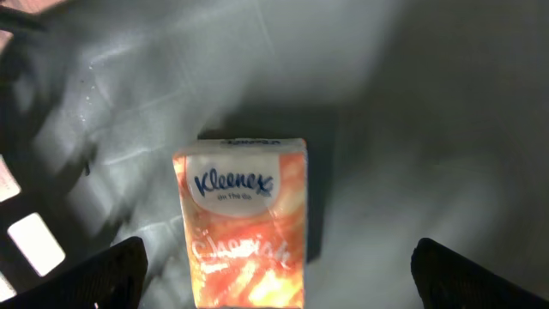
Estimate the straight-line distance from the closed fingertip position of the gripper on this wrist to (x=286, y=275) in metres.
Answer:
0.02

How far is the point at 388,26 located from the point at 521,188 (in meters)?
0.10

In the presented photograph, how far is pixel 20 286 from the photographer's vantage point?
0.353 feet

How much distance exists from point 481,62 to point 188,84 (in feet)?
0.42

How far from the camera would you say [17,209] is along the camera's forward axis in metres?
0.11

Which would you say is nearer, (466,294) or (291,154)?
(466,294)

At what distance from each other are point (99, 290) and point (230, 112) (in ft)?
0.27

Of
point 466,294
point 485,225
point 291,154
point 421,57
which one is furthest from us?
point 485,225

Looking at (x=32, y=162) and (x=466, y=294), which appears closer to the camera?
(x=466, y=294)

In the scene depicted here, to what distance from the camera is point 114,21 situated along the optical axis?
107 millimetres

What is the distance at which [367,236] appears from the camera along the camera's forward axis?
14.5 cm

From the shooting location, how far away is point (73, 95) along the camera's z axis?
12.2cm

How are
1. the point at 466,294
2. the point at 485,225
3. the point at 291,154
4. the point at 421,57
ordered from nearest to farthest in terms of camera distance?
the point at 466,294
the point at 291,154
the point at 421,57
the point at 485,225

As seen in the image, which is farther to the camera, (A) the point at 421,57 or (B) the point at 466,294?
(A) the point at 421,57

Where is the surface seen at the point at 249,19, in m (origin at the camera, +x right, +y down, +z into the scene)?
(-0.011, -0.055, 0.113)

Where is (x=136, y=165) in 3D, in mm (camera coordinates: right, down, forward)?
(-68, 5, 134)

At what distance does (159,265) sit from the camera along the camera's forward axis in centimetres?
15.1

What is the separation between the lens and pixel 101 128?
0.420ft

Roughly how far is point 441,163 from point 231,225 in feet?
0.34

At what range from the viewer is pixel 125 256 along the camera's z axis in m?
0.09

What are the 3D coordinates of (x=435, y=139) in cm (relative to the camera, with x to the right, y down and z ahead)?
(7.4, -0.7, 13.0)

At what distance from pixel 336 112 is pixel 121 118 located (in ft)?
0.32

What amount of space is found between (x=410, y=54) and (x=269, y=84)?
2.42 inches

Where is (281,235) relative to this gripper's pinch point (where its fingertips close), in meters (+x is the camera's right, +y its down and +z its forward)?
(0.003, -0.003, 0.011)

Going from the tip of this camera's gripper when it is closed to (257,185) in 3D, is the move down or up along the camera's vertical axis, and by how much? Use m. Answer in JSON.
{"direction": "up", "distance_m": 0.023}

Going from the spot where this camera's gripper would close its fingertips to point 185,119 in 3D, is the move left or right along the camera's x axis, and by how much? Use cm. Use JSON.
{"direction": "left", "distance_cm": 4.1}

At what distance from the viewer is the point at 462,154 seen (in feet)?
0.43
